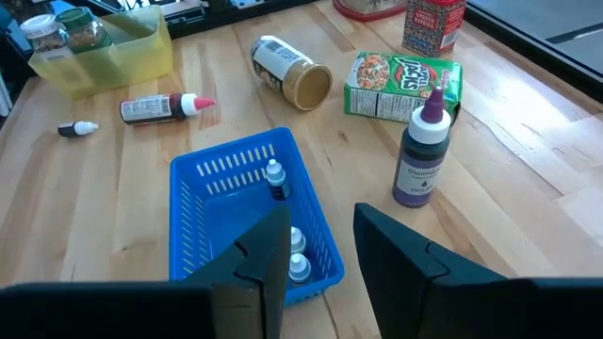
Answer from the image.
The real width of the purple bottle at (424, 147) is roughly 3.3 cm.
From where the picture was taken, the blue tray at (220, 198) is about 31.2 cm away.
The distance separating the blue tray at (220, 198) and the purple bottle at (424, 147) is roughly 19.8 cm.
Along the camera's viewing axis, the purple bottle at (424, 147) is 22.5 cm out.
